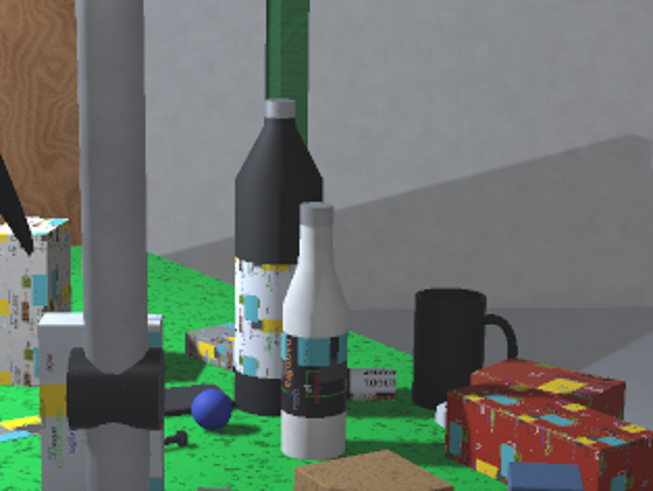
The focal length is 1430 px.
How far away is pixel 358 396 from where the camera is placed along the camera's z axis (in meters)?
1.477

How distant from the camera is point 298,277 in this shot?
1.295 m

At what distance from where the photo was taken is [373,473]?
3.957ft

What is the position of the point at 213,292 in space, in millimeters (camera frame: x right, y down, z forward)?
(-154, 64, 1959)

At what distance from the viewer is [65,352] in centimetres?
114.5

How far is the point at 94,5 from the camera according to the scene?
0.977 metres

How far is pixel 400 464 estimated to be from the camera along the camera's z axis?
1227 millimetres

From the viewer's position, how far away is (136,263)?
1025 mm

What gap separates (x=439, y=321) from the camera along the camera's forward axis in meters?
1.439

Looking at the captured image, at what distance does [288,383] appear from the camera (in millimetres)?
1308

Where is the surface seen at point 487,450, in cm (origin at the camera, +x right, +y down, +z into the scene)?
(14.3, 18.2, 127.0)

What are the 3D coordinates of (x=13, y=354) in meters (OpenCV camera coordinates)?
(-0.328, 0.115, 1.516)
